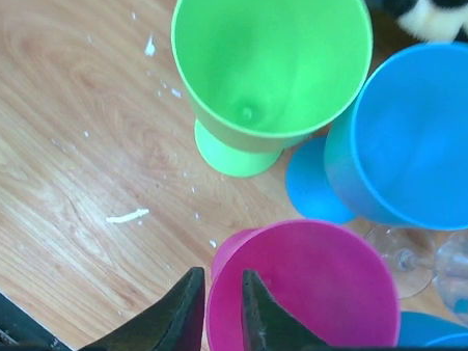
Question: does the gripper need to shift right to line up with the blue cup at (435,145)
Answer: Yes

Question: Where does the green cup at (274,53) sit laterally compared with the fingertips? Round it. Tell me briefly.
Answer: 0.03 m right, approximately.

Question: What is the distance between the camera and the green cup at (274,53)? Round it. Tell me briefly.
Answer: About 0.23 m.

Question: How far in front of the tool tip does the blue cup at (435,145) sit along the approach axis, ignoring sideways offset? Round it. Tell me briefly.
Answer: Close to 0.11 m.

